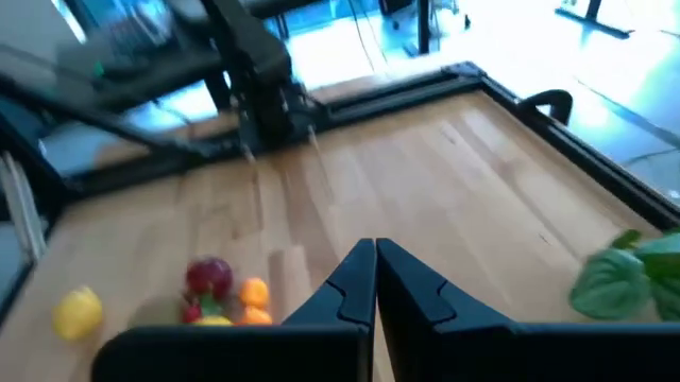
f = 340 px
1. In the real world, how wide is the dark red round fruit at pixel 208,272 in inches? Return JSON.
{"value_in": 1.8}
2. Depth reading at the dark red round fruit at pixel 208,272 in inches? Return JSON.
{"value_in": 14.1}
